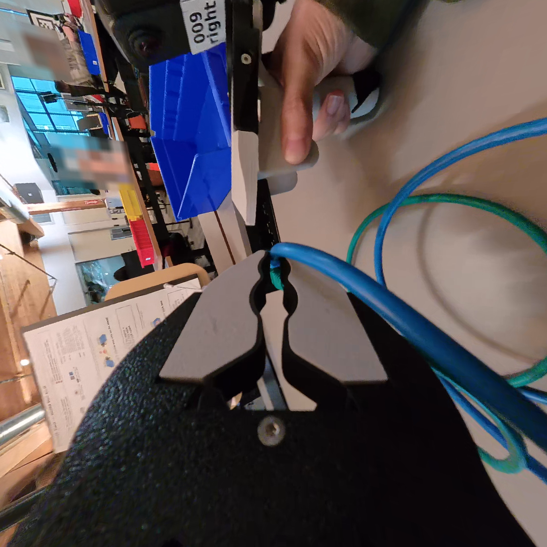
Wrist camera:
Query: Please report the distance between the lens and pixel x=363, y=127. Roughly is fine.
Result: roughly 21 cm
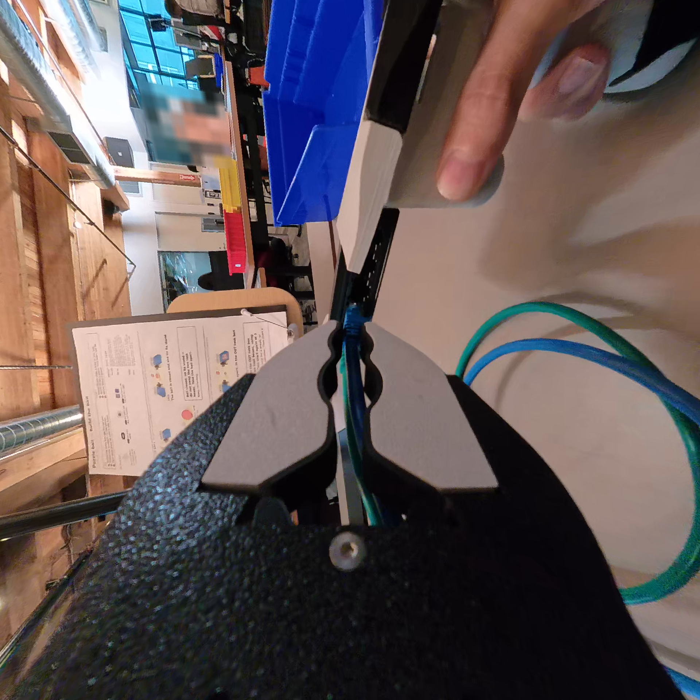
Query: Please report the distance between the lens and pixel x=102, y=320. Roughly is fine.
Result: roughly 53 cm
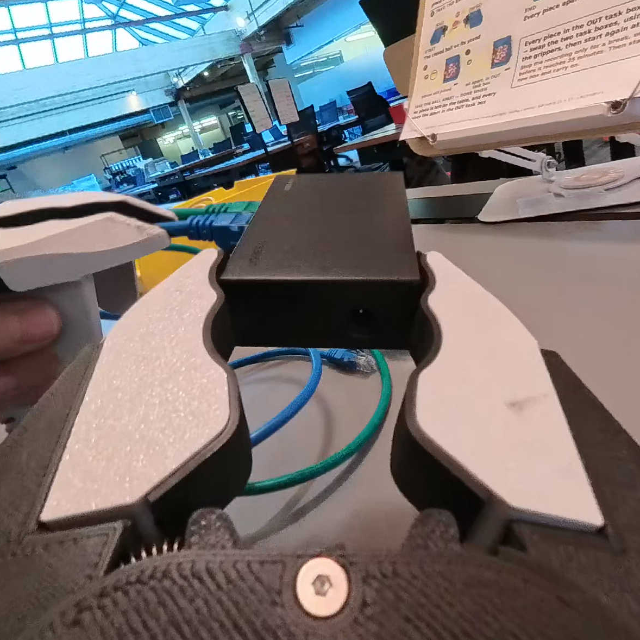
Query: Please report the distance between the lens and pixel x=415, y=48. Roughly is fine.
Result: roughly 51 cm
